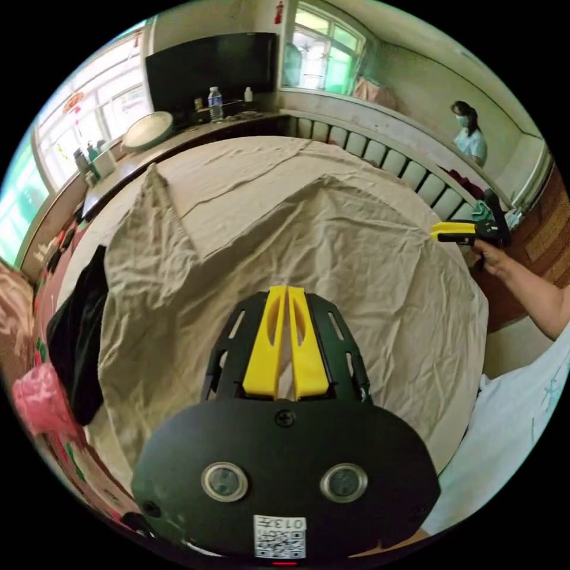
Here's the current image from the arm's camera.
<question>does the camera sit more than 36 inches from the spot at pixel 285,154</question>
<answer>No</answer>
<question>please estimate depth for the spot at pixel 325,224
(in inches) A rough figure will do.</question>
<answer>13 inches</answer>
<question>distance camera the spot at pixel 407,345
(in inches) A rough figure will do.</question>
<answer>10 inches</answer>
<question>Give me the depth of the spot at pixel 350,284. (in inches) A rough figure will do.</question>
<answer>11 inches</answer>
